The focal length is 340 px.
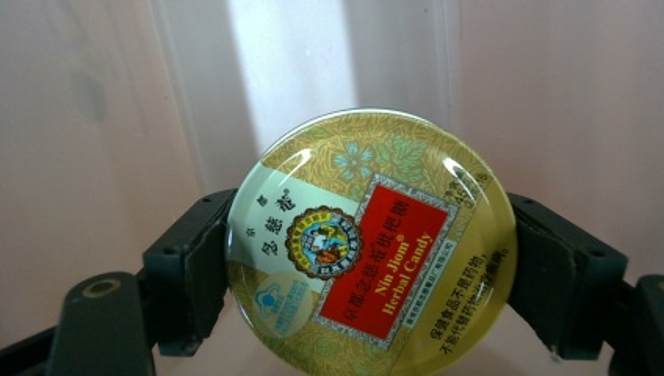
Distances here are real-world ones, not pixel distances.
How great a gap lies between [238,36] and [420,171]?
140 millimetres

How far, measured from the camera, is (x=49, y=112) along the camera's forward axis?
175 millimetres

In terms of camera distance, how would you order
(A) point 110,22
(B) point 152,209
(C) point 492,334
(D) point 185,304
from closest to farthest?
(D) point 185,304 → (A) point 110,22 → (B) point 152,209 → (C) point 492,334

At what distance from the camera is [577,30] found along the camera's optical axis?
6.94 inches

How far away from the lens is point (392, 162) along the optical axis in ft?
0.218

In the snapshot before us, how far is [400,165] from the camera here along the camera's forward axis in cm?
6.7

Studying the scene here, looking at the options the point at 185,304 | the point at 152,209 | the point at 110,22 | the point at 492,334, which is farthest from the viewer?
the point at 492,334

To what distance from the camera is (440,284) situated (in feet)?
0.233

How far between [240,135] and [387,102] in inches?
3.14

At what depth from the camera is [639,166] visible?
0.652 ft

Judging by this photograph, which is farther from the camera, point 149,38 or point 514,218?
point 149,38

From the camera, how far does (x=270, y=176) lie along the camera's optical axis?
68 millimetres

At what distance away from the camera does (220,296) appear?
0.077 m

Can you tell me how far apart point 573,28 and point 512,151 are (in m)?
0.068

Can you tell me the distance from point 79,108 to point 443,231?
193 mm

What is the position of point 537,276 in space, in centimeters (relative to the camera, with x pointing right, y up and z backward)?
(4.3, -1.9, -7.1)

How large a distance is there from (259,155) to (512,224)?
13.8cm

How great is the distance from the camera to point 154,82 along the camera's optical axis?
0.566 feet

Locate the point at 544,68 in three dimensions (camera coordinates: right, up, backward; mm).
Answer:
(114, 64, -180)

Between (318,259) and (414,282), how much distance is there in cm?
2.1

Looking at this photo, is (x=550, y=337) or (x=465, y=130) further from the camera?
(x=465, y=130)

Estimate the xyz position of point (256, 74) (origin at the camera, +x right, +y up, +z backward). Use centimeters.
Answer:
(-3.8, 5.8, -17.3)

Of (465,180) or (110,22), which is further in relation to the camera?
(110,22)
